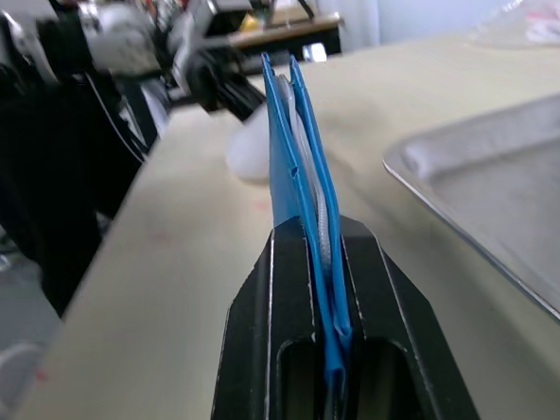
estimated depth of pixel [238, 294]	66 millimetres.
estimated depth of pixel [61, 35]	317 millimetres.
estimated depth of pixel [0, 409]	293 millimetres.
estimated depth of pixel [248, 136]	299 millimetres.
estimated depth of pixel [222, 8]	278 millimetres.
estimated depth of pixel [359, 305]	62 millimetres.
